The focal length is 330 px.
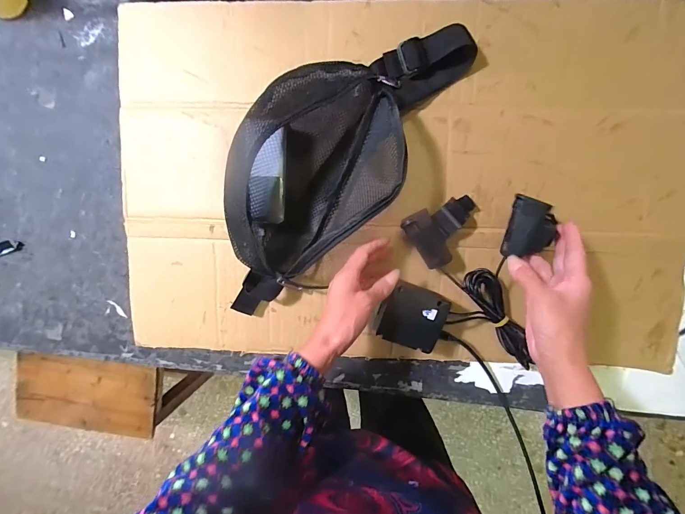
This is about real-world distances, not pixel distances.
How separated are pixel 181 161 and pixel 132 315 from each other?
9.46 inches

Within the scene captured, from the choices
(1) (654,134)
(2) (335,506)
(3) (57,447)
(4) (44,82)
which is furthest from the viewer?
(3) (57,447)

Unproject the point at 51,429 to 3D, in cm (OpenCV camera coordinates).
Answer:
(-129.6, 76.7, 149.0)

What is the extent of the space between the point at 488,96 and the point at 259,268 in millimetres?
372

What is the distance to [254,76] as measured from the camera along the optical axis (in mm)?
452

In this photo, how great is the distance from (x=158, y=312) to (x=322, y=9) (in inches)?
18.75

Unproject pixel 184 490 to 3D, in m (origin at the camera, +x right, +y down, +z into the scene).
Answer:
(-0.127, 0.188, 0.269)

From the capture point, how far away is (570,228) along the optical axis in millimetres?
373

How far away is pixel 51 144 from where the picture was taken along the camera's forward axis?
1.603 ft

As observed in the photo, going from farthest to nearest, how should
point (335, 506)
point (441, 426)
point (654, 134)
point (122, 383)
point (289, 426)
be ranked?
1. point (441, 426)
2. point (122, 383)
3. point (654, 134)
4. point (289, 426)
5. point (335, 506)

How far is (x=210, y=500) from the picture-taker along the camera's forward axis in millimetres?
267

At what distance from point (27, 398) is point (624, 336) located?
1.273m

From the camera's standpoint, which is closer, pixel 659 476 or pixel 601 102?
pixel 601 102

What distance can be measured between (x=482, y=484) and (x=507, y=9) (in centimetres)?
154.4

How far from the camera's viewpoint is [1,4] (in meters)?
0.465

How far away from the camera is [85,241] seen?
502 mm

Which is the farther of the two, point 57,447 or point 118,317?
point 57,447

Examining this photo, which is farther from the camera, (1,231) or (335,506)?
(1,231)

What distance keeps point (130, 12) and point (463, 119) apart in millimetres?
471

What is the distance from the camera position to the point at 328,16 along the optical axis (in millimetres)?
437

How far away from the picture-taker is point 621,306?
0.468 metres

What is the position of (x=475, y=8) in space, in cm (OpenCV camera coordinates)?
(17.1, -31.9, 43.0)

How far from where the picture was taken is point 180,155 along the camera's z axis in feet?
1.504
